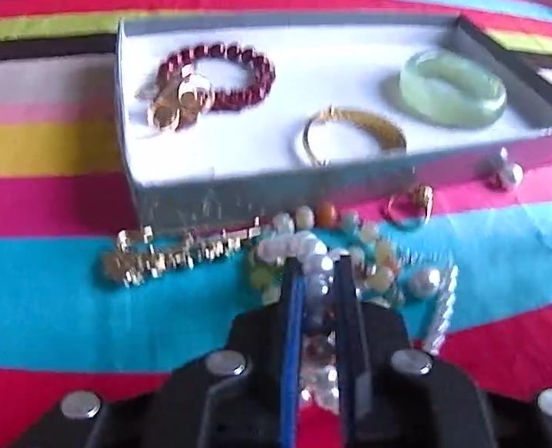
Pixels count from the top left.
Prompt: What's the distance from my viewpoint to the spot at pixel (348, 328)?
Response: About 8.7 centimetres from the camera.

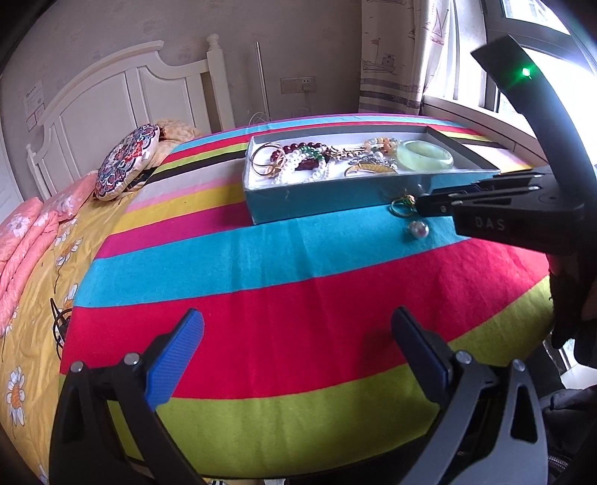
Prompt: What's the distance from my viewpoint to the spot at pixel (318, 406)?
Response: About 8.9 centimetres from the camera.

